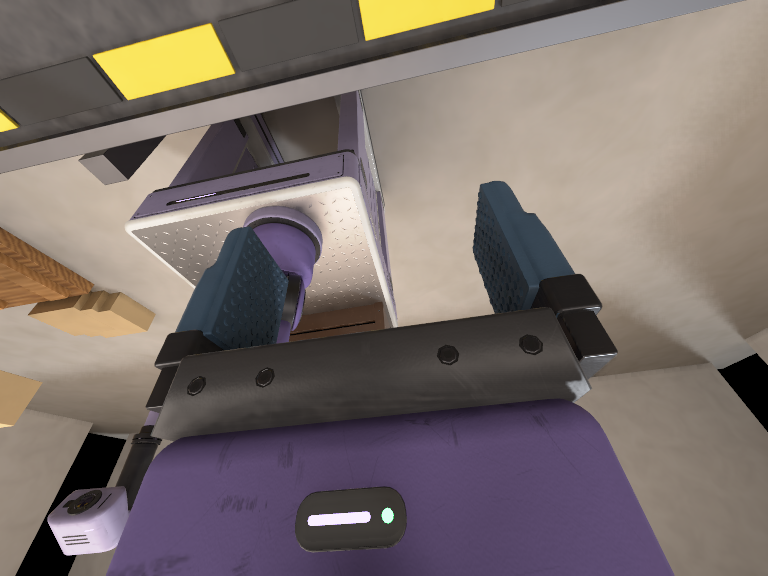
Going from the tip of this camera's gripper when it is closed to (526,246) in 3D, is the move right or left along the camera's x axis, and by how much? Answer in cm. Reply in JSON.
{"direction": "right", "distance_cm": 5.0}

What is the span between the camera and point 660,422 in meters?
4.406

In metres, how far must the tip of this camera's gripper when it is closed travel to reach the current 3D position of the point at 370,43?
0.560

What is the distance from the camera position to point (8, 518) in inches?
153.91

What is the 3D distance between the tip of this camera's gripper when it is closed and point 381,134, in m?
1.526

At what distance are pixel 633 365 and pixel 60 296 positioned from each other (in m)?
7.026

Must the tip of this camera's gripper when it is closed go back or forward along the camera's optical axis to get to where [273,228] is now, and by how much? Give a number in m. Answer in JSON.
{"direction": "forward", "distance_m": 0.485}

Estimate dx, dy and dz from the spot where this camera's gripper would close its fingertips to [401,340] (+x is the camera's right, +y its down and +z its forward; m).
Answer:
(0.011, 0.035, -0.063)

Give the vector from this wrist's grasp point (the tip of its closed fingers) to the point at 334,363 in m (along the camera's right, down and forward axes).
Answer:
(-0.005, 0.040, -0.063)

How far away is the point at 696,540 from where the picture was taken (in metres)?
3.622

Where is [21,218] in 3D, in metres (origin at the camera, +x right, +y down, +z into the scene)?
(-2.175, -0.417, 1.690)

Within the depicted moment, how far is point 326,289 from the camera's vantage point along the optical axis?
899mm

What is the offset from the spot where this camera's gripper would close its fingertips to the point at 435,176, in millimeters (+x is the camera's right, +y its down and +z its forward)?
(310, -634, 1529)

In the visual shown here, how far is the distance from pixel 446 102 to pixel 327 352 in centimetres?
160.2

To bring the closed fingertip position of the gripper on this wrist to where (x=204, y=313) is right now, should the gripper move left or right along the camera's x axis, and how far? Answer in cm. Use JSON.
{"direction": "left", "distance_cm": 5.2}

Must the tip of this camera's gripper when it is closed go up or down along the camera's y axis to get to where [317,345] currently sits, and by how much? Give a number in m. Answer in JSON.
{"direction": "down", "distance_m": 0.037}

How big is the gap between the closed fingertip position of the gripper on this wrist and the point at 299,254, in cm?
52.7

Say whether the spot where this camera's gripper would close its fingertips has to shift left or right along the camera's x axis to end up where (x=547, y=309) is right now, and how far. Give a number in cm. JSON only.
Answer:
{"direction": "right", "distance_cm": 4.4}

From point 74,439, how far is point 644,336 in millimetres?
8935

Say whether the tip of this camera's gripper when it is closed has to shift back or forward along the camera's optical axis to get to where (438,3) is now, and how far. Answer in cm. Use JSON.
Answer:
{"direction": "forward", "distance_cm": 33.4}
